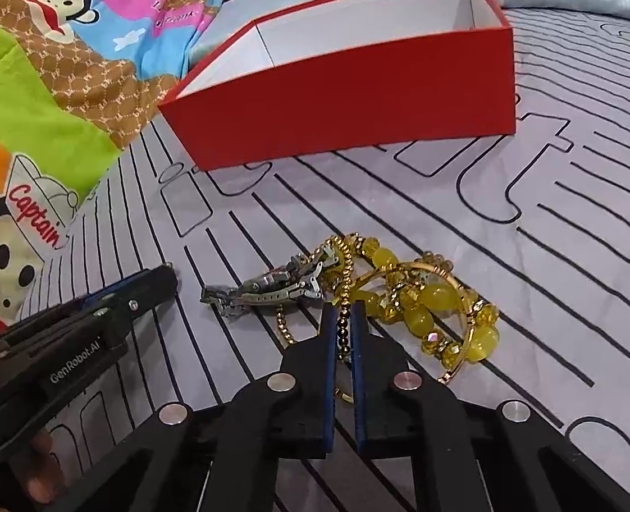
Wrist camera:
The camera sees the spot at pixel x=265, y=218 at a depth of 19.8 cm.
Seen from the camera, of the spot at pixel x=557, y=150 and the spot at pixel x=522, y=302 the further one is the spot at pixel x=557, y=150.
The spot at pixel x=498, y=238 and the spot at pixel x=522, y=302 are 3.3 cm apart.
